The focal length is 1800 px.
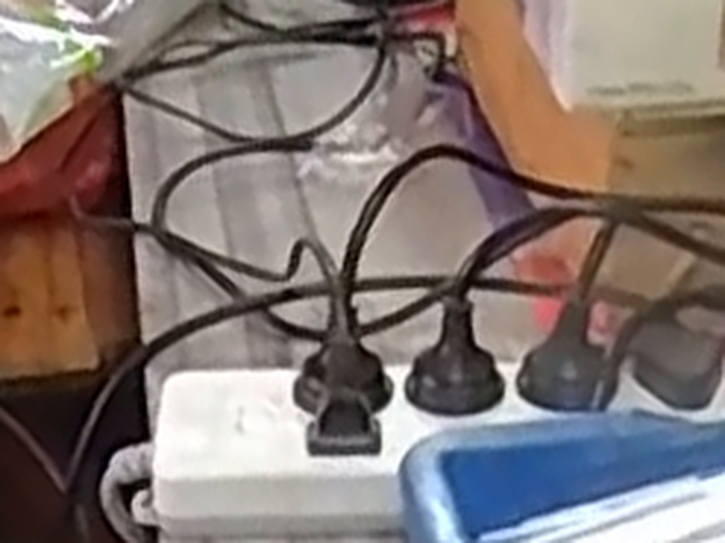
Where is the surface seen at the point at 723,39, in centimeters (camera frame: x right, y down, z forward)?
(13.5, -8.7, 69.0)

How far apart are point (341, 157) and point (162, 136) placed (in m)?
0.102

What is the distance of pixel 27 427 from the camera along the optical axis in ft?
3.092

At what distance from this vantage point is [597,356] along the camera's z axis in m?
0.654

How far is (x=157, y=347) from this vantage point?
0.731 m

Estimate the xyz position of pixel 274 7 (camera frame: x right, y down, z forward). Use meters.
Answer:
(-0.054, -0.160, 1.092)

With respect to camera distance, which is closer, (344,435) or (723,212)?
(344,435)

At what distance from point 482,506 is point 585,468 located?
0.034 m

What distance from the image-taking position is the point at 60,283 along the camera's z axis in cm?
100.0

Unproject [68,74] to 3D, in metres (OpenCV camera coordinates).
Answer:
(-0.156, -0.105, 0.950)

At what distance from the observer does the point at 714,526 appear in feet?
1.704

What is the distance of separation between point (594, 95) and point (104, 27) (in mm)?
399

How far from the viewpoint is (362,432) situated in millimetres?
632

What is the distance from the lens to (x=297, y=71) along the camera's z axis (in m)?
1.008

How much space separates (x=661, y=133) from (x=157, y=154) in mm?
293

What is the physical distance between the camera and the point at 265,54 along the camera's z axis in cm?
101.0

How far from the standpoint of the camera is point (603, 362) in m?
0.655

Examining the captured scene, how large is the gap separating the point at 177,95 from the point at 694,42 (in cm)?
35.6

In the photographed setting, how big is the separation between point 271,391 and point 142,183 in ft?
0.794
